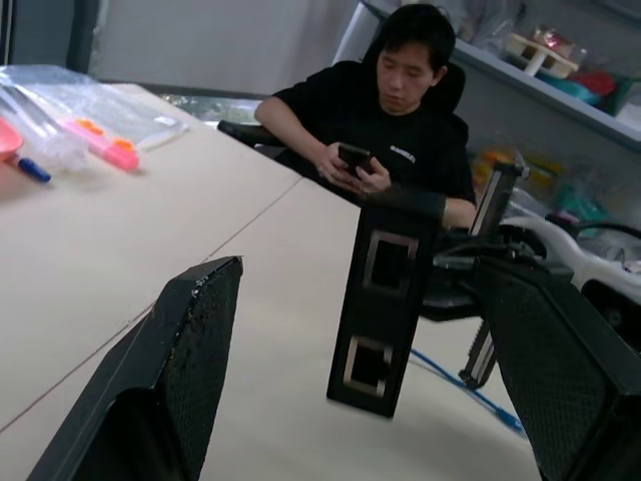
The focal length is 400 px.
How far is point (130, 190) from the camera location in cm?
44.1

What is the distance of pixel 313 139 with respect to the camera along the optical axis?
3.301ft

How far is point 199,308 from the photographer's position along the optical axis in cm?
7.2

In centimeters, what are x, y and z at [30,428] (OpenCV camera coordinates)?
(-15.5, 10.0, 21.0)

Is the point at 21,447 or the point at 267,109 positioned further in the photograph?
the point at 267,109

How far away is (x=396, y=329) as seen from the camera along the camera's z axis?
0.386 feet

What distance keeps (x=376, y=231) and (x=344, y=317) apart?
0.028m

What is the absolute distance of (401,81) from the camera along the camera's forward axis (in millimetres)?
973

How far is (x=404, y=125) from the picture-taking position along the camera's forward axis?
106.9 cm

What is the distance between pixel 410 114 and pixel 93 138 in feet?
2.722

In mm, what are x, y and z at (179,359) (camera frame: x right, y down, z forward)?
(-23, 19, 64)

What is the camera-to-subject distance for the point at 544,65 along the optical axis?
1.432 metres

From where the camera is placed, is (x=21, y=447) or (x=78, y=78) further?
(x=78, y=78)

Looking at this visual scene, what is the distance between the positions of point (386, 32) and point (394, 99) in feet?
0.520

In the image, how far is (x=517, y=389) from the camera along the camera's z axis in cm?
8.1

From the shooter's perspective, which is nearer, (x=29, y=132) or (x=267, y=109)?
(x=29, y=132)

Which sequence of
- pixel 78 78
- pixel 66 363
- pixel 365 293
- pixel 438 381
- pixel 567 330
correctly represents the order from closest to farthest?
pixel 567 330 < pixel 365 293 < pixel 66 363 < pixel 438 381 < pixel 78 78

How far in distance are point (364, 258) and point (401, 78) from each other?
3.156ft

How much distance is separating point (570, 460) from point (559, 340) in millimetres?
20

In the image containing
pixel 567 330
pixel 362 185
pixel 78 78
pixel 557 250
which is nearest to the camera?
pixel 567 330

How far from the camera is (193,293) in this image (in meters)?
0.072

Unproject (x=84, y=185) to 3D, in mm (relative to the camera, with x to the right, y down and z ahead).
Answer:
(-244, -59, 407)

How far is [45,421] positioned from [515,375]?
244 mm
